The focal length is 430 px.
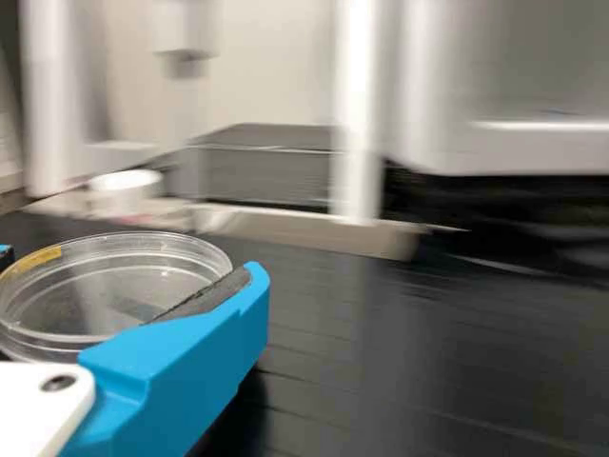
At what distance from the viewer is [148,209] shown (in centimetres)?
35.7

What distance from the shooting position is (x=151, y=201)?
1.176ft

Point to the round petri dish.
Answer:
(113, 285)
